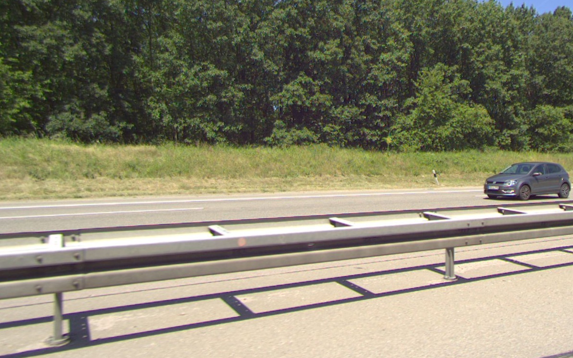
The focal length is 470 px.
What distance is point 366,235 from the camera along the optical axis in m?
4.54

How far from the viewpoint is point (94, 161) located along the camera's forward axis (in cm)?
2365

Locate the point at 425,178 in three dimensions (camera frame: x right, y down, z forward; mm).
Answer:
(9023, -3, 30075)

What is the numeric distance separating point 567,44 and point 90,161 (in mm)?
55650

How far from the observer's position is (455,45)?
159 feet

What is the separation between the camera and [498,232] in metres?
5.36

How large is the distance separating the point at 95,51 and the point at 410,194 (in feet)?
90.9

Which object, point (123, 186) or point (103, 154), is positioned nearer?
point (123, 186)

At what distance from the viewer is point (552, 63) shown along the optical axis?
54599 mm

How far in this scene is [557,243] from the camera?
7.35 m

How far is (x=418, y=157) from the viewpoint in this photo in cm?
3292

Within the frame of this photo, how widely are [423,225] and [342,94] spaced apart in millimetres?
44944

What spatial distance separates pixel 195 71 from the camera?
3845cm

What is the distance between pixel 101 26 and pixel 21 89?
649 cm

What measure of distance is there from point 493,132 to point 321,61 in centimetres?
2113

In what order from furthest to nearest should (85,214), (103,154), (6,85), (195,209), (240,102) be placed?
(240,102) > (6,85) > (103,154) > (195,209) > (85,214)

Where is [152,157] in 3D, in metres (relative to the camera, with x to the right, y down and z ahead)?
(-6.83, -1.09, 25.10)

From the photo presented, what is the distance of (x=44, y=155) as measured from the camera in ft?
76.3

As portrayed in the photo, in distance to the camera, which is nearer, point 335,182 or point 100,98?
point 335,182

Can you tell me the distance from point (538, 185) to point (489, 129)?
1324 inches

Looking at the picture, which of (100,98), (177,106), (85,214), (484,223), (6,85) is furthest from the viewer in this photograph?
(177,106)

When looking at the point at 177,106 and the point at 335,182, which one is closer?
the point at 335,182

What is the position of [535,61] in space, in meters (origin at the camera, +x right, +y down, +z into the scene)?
(34.16, -15.47, 61.34)
